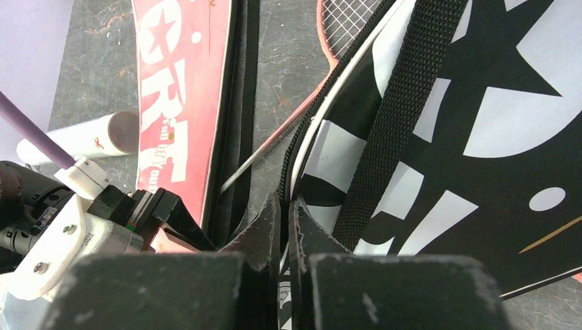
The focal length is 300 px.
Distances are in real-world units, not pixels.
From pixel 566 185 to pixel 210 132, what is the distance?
0.334m

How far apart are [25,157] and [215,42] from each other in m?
0.533

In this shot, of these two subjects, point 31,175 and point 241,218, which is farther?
point 241,218

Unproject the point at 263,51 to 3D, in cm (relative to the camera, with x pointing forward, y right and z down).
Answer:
(35.0, -3.0, -13.5)

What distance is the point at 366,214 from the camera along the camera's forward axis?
0.556ft

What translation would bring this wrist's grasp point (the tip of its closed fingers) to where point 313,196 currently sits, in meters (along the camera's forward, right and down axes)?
(0.009, 0.014, 0.000)

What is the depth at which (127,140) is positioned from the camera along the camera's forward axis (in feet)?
1.477

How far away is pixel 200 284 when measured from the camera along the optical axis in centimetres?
3.2

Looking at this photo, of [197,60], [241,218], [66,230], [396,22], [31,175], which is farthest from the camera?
[197,60]

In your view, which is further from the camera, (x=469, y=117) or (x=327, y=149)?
(x=469, y=117)

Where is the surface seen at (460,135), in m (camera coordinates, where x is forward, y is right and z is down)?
(0.197, 0.114, -0.020)

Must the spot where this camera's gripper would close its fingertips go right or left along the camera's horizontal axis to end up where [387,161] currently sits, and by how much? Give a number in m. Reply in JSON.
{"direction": "right", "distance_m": 0.054}

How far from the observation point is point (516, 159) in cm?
19.2

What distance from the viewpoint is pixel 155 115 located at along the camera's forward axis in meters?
0.440

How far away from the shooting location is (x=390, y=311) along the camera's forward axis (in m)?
0.030

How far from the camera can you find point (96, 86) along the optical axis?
57.6cm

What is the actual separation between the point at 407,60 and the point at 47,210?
0.805 feet

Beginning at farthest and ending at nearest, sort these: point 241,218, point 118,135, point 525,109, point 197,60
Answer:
point 118,135 > point 197,60 > point 241,218 > point 525,109

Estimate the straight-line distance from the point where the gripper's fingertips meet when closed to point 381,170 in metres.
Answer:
0.054

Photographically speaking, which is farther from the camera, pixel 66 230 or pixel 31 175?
pixel 31 175

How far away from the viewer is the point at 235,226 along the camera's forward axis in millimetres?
362

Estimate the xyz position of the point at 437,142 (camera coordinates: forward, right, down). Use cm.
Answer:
(20.1, 10.1, -1.6)

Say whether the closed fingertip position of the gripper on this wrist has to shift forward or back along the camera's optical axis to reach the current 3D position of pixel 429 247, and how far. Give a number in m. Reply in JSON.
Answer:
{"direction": "forward", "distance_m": 0.077}

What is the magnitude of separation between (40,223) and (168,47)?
1.025 feet

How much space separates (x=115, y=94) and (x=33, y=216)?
39.6 centimetres

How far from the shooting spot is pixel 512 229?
0.673 feet

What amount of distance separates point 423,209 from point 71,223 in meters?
0.224
